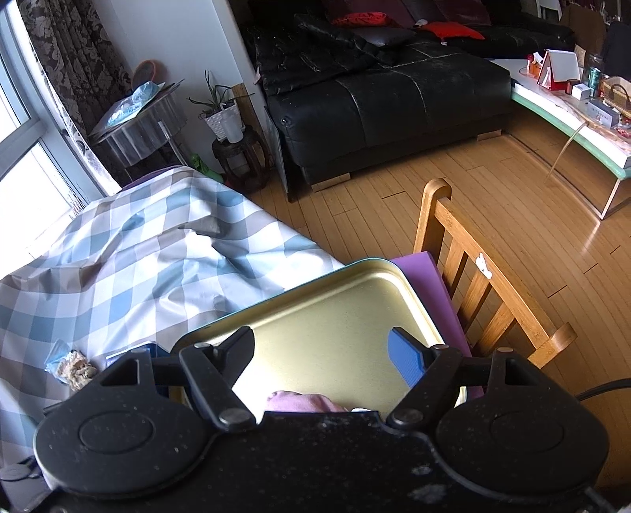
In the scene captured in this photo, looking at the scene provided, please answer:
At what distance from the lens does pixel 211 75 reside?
2.984 feet

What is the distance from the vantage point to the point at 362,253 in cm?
86.7

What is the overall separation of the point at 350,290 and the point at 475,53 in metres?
1.73

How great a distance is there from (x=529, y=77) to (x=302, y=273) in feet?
4.57

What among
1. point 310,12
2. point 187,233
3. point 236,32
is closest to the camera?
point 187,233

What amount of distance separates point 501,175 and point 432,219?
0.85m

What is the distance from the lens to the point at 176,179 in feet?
2.12

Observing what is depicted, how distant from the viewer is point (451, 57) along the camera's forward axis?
3.042 feet

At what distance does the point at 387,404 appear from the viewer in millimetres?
256

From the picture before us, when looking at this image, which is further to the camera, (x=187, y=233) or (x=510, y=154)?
(x=510, y=154)

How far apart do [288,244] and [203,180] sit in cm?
33.9

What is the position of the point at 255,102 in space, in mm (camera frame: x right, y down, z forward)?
(-270, -631, 1034)

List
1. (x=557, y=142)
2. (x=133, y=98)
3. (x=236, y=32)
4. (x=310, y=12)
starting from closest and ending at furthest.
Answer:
(x=133, y=98)
(x=236, y=32)
(x=557, y=142)
(x=310, y=12)

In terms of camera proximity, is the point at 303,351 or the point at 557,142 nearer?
the point at 303,351

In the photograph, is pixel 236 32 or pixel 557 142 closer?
pixel 236 32

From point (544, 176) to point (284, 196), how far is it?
103.7 cm

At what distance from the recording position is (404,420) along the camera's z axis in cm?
5.4

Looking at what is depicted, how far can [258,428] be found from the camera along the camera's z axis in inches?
2.08

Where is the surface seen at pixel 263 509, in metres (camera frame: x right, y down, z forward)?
(-0.009, 0.039, 0.033)

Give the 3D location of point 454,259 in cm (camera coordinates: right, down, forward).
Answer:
(14.8, -0.1, 30.9)

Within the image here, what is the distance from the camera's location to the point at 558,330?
172 mm

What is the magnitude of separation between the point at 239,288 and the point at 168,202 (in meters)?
0.33

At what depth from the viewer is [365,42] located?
0.95 meters
